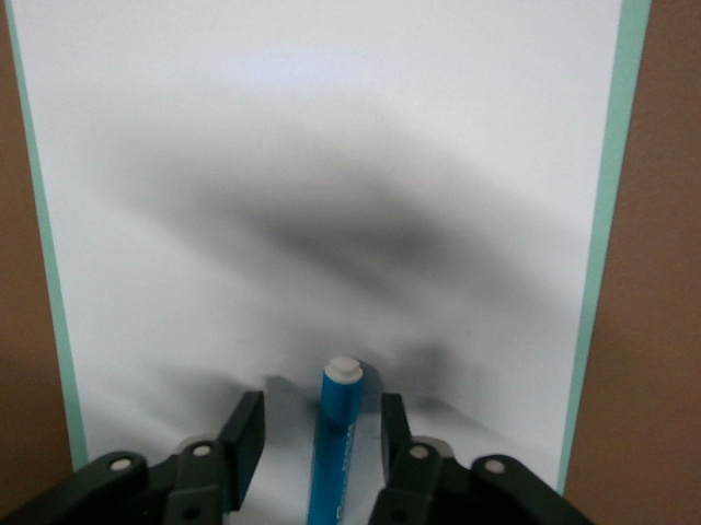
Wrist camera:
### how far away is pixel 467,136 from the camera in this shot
15.2 cm.

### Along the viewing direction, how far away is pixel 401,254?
16.3 cm.

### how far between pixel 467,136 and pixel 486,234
3.7 cm.

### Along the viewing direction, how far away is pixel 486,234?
16.0 cm.

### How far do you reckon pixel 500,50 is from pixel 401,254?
7.9 cm.

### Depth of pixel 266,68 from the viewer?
15.0 cm.

